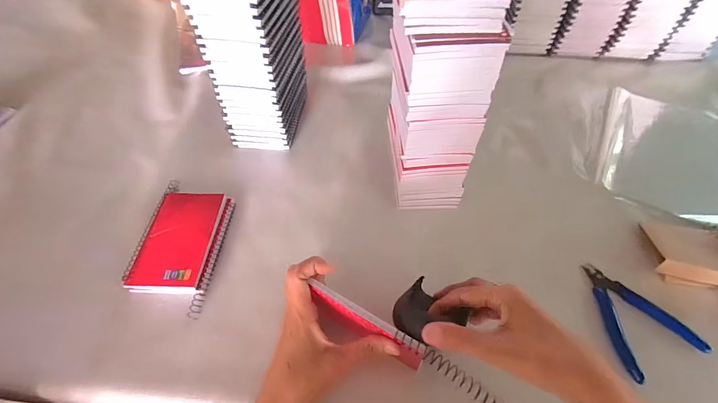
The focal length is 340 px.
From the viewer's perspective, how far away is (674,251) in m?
0.40

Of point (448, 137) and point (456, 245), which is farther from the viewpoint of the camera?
point (456, 245)

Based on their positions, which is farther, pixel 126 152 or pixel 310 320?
pixel 126 152

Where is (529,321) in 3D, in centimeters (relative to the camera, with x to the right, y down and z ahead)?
(13.1, 9.2, 26.4)

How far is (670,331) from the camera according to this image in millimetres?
354

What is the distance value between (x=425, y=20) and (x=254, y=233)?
1.001ft

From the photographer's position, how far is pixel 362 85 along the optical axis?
0.61 m

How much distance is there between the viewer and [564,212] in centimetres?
45.2

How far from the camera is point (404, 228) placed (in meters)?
0.46

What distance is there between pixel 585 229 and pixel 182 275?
492mm

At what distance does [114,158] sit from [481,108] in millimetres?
516

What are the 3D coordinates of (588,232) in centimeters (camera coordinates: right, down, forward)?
(28.7, 3.9, 43.2)

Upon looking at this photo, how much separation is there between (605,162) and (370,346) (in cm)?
42.6

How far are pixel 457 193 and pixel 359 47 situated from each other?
0.41m

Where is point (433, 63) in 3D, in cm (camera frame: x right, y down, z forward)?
(6.6, -12.4, 30.9)

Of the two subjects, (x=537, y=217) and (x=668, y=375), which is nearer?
(x=668, y=375)

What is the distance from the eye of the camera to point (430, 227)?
0.47m

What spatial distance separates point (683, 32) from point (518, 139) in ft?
1.30

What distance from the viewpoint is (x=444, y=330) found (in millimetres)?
272

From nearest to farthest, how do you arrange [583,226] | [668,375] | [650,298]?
[668,375]
[650,298]
[583,226]

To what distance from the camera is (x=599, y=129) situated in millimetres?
535

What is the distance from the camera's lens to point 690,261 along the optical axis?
386mm

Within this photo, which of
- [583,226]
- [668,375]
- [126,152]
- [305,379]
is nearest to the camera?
[305,379]
